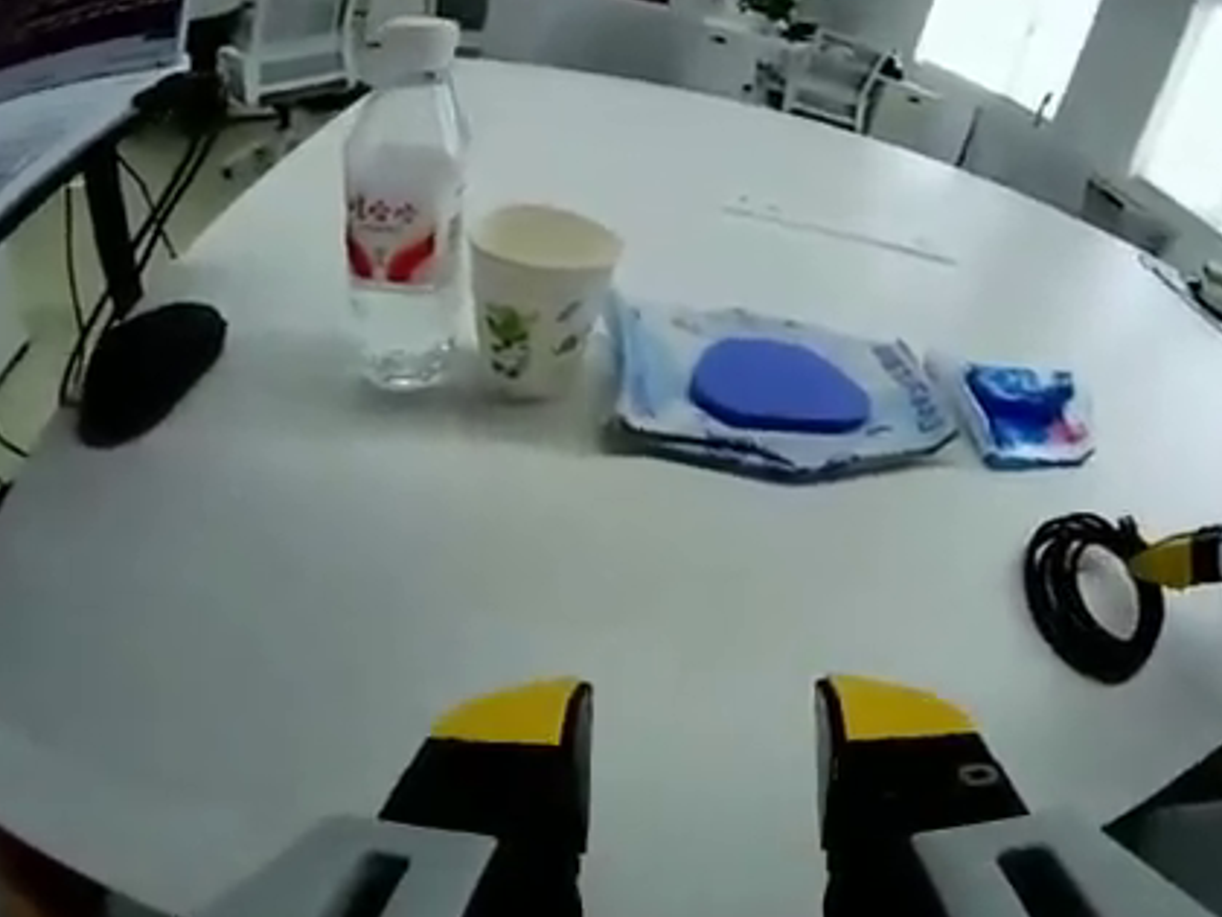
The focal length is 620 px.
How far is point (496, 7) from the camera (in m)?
0.943
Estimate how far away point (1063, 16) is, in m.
2.707
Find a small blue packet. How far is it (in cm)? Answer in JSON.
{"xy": [1019, 411], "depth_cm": 39.8}
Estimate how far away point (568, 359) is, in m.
0.296
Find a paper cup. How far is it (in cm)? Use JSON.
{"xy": [522, 344], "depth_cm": 27.6}
